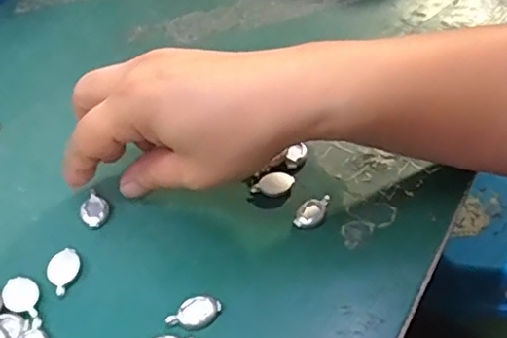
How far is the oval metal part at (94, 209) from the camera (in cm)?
29.7
